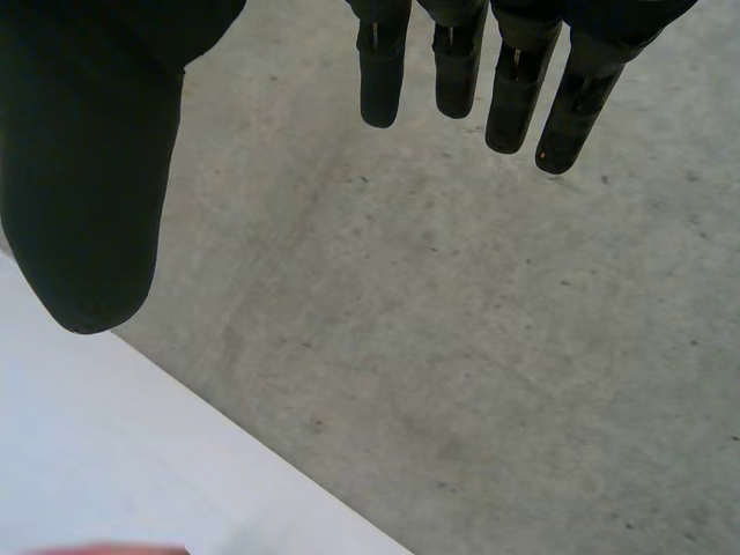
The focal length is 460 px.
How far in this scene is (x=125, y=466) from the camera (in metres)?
0.491

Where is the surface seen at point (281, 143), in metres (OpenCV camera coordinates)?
(-0.130, -0.201, 0.704)

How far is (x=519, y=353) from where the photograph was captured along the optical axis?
63.8 centimetres

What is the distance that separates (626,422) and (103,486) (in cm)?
63.7

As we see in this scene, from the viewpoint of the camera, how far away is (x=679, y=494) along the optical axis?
1.971 feet

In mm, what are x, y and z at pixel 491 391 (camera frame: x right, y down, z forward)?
(179, 167, 644)

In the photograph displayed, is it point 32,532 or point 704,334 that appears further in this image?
point 704,334

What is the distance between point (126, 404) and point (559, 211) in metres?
0.640

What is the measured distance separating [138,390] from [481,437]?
0.492 m

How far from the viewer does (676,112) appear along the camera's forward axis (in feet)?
1.990

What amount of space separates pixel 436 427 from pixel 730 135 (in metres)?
0.557

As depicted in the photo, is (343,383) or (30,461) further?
(343,383)

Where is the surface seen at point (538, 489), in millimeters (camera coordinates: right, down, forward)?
(241, 302, 632)

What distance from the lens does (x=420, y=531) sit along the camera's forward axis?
65.9 centimetres

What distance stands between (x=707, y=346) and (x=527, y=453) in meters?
0.276

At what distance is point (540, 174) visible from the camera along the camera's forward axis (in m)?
0.637

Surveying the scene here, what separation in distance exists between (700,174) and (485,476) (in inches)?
19.92

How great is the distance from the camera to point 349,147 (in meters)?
0.685

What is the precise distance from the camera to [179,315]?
73.0cm

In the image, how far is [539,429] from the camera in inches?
24.90

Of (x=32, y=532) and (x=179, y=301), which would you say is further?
(x=179, y=301)
